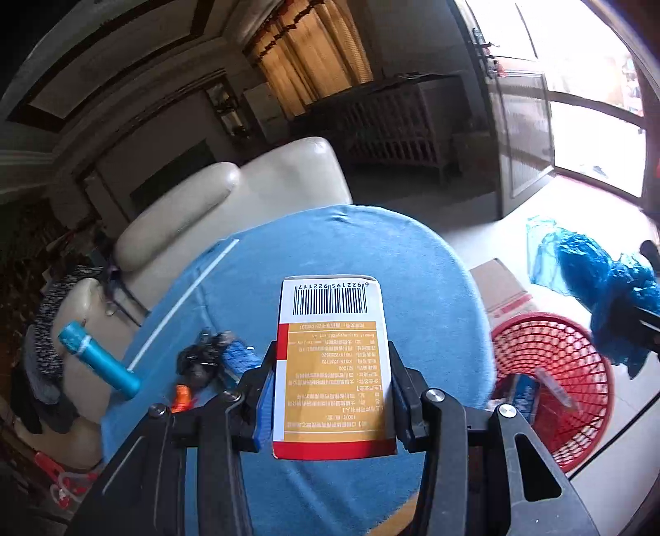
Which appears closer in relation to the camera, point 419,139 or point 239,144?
point 419,139

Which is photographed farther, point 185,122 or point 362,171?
point 185,122

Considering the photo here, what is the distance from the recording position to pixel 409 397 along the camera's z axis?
79 millimetres

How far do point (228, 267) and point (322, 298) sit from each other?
61.2 centimetres

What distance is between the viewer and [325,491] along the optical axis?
0.197 metres

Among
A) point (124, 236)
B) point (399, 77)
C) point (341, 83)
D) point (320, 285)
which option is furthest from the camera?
point (341, 83)

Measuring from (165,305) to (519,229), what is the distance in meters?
1.733

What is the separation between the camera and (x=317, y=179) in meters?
0.881

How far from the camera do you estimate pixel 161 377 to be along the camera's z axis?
1.382ft

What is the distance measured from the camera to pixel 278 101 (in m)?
3.700

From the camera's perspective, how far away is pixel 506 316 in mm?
439

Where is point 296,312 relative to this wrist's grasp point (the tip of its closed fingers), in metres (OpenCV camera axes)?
(-0.014, -0.022, -0.021)

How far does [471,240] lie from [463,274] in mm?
1121

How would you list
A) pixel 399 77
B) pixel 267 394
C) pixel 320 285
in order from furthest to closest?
pixel 399 77 → pixel 320 285 → pixel 267 394

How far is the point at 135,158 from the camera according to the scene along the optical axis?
3.101 metres

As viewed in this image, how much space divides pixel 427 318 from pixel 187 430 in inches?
12.03

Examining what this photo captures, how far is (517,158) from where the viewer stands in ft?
3.512

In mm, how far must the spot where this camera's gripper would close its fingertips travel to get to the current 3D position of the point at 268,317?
327

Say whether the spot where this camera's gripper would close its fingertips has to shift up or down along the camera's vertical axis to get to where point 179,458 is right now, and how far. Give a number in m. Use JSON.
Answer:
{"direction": "down", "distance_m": 0.022}

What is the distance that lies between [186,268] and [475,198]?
177.7 centimetres

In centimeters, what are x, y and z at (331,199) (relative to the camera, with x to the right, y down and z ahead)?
(0.8, -32.4, 94.4)

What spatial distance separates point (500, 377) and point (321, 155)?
895 mm

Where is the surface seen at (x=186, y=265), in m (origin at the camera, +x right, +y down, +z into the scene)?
(-0.496, -0.061, 0.775)

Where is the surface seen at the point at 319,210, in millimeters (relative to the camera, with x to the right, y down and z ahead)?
(-28, -208, 701)

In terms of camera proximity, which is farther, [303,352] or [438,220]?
[438,220]

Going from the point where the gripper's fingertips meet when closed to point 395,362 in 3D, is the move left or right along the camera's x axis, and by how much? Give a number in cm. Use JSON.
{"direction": "right", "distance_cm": 2.7}

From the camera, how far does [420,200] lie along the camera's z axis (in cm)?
175.6
